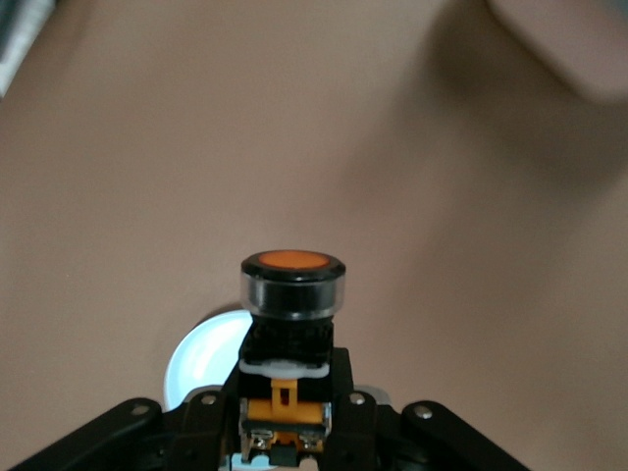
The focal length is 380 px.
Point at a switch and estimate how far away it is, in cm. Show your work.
Location: (291, 294)
Edges: (240, 356), (331, 359)
Size in the image = √((331 − 240)² + (359 − 356)²) = 91 px
Actual size ≈ 2.8 cm
Distance = focal length × actual size / size in the image = 380 × 2.8 / 91 = 11.7 cm
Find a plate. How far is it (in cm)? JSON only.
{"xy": [202, 358], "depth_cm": 41.5}
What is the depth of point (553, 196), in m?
0.398
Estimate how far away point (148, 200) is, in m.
0.402
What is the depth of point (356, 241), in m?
0.406
